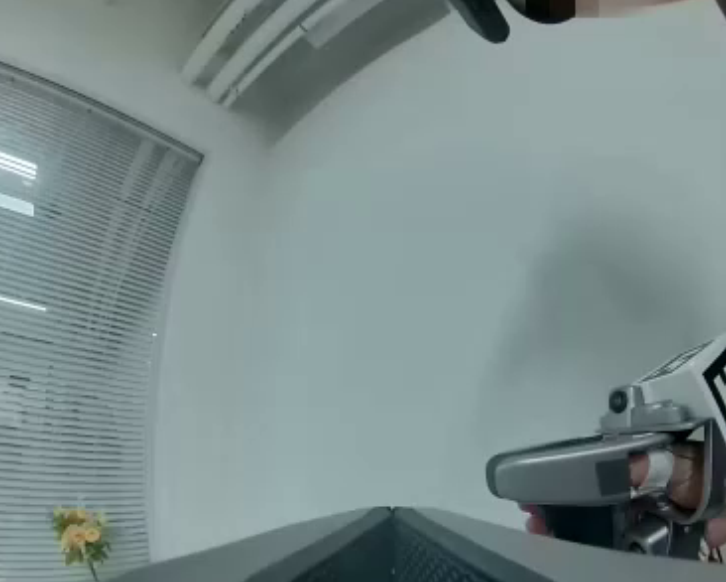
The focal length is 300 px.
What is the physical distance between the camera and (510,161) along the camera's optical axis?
64.5 cm

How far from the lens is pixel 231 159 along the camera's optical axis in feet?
4.868

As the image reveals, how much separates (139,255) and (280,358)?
2.220 feet

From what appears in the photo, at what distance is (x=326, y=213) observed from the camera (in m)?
1.062

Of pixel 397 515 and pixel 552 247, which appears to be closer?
pixel 397 515

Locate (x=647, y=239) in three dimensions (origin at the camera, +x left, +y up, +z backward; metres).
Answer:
(-0.488, 0.119, -0.400)

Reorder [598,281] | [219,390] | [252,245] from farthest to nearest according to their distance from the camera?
[252,245] > [219,390] > [598,281]

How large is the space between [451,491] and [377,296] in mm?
485

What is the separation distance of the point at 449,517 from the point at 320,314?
32.66 inches

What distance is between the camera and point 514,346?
0.496 meters

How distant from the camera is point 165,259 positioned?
3.599 ft

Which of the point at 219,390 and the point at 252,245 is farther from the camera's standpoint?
the point at 252,245

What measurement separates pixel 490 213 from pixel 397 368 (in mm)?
403

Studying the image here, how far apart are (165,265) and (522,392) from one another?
125.1cm

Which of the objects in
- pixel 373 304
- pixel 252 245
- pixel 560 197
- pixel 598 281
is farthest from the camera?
pixel 252 245

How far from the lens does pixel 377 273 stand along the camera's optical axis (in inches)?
31.19

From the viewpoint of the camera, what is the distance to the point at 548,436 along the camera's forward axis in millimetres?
396

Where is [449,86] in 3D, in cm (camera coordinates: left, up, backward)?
(-25.8, 67.8, -90.0)

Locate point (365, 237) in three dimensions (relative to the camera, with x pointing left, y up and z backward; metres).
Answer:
(-0.007, 0.154, -0.875)

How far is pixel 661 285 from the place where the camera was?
363mm

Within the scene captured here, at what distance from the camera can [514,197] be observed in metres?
0.607

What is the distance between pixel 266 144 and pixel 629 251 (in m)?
1.812
